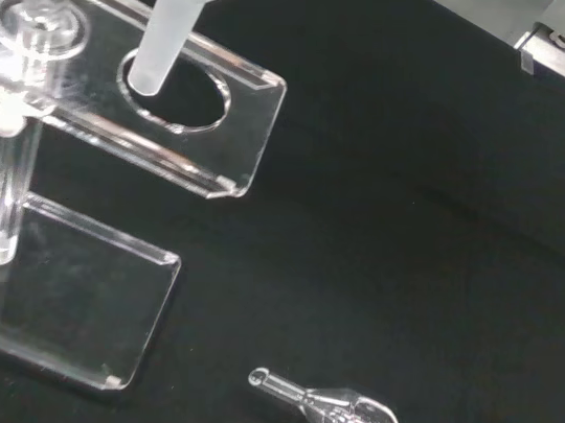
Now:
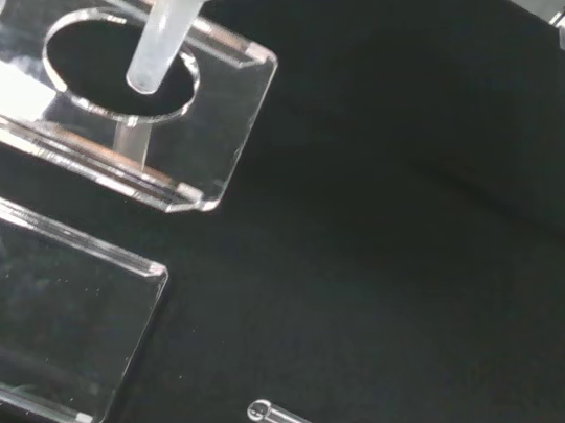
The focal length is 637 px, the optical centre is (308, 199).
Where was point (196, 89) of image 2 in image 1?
[227, 107]
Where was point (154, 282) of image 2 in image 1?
[168, 269]
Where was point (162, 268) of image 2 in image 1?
[175, 258]
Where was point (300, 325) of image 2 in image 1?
[293, 308]
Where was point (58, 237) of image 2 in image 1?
[87, 230]
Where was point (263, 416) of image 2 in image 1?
[261, 381]
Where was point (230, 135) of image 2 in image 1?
[253, 141]
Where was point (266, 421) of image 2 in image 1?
[264, 386]
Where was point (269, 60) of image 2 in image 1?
[280, 84]
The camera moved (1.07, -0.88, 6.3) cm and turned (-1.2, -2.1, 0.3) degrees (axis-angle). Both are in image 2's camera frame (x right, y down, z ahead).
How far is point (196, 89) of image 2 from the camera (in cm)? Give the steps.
In image 1: (227, 107)
Lens distortion: small
Corrected for the turn = (227, 107) rotated by (1.2, 2.1, -0.3) degrees = (250, 94)
Parallax in x = 250 − 196 = 54 px
Pixels from centre = 250 − 308 = -58 px
Depth = (focal length × move right − pixels from centre × move ahead) / parallax = (637 × 1.07 − (-58) × 6.3) / 54 = (681.59 − (-365.4)) / 54 = 1046.99 / 54 = 19.4 cm
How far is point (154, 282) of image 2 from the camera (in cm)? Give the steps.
In image 1: (168, 269)
Lens distortion: small
Corrected for the turn = (168, 269) rotated by (1.2, 2.1, -0.3) degrees = (193, 256)
Parallax in x = 193 − 154 = 39 px
Pixels from centre = 193 − 308 = -115 px
Depth = (focal length × move right − pixels from centre × move ahead) / parallax = (637 × 1.07 − (-115) × 6.3) / 39 = (681.59 − (-724.5)) / 39 = 1406.09 / 39 = 36.1 cm
